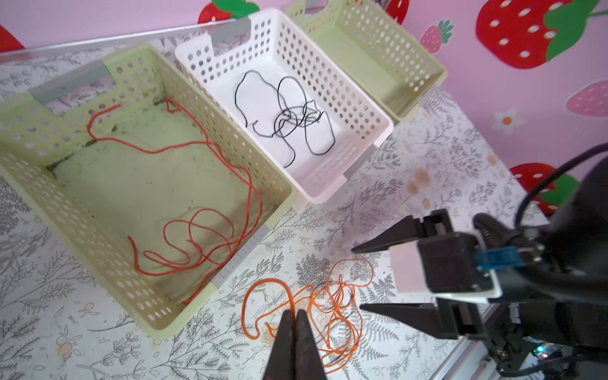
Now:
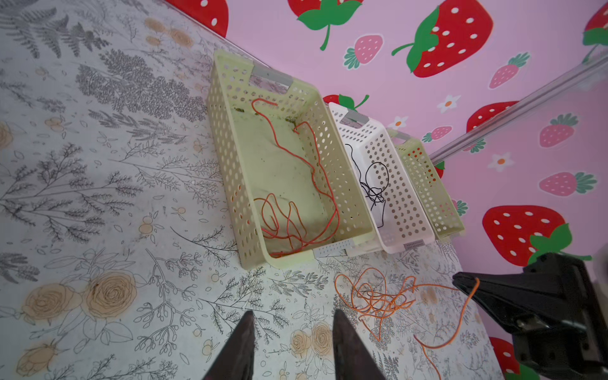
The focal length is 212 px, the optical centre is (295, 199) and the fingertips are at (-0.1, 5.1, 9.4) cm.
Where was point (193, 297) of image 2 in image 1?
[145, 371]
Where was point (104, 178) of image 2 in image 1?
out of view
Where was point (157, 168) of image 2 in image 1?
[40, 286]
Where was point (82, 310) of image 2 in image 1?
out of view
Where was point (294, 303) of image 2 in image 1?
[253, 304]
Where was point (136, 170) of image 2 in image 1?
[20, 305]
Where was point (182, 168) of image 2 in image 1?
[65, 265]
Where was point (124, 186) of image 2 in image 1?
[19, 329]
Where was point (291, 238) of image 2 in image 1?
[211, 254]
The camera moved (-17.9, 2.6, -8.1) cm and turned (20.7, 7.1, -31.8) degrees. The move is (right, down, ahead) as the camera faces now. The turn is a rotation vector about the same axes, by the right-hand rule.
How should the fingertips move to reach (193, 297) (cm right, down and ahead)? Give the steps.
In image 1: (145, 371)
Lens distortion: small
Without the rotation = (145, 371) rotated by (-20.7, -7.1, 31.8) degrees = (-119, 392)
Disparity in x = -119 − 193 = -312 px
Pixels from centre = -119 − 295 = -414 px
Depth = (focal length × move right − pixels from centre × move ahead) / disparity = (212 × (-17.9) − (-414) × (-8.1)) / (-312) = (-3794.8 − 3353.4) / (-312) = -7148.2 / (-312) = 22.9 cm
Right of the camera ≈ -11.0 cm
Down from the camera ≈ 9.9 cm
Offset = (right, down, depth) − fingertips = (-11.0, 9.9, 22.9) − (-0.1, 5.1, 9.4) = (-10.9, 4.8, 13.5) cm
Between the fingers? no
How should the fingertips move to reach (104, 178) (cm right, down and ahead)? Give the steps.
In image 1: out of view, so can't triangulate
Depth ≈ 23.7 cm
Right of the camera ≈ -21.2 cm
Down from the camera ≈ -2.2 cm
Offset = (right, down, depth) − fingertips = (-21.2, -2.2, 23.7) − (-0.1, 5.1, 9.4) = (-21.1, -7.3, 14.3) cm
Between the fingers? no
